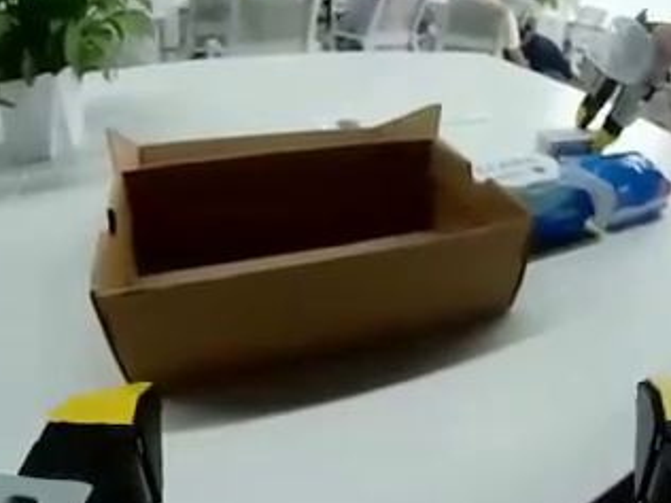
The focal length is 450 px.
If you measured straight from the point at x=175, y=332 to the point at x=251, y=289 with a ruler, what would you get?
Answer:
Approx. 0.054 metres
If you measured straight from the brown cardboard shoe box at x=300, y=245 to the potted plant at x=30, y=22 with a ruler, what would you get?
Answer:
Approx. 0.455 metres
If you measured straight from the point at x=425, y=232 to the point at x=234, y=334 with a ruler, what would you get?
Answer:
Approx. 0.241 metres
